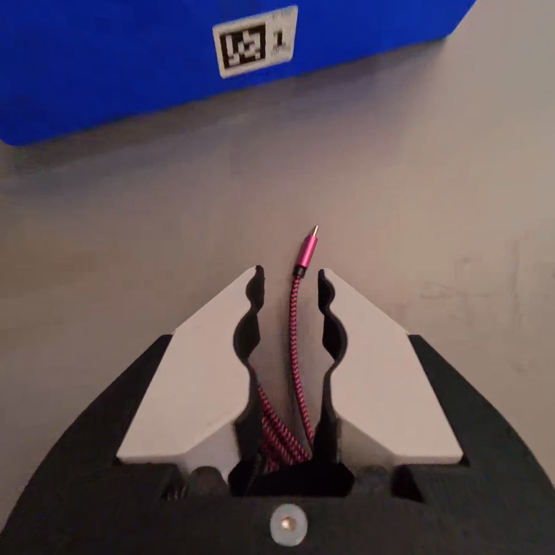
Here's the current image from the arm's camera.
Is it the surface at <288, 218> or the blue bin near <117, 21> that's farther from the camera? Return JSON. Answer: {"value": "surface at <288, 218>"}
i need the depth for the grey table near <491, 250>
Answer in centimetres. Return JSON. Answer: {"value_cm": 18.5}
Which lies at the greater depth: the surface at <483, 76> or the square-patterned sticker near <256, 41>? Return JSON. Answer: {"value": "surface at <483, 76>"}
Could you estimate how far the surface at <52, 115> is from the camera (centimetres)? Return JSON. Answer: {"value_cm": 16.8}
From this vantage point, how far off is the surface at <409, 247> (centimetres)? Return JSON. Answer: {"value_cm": 18.3}
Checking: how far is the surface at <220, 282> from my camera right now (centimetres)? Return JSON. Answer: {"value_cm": 17.5}
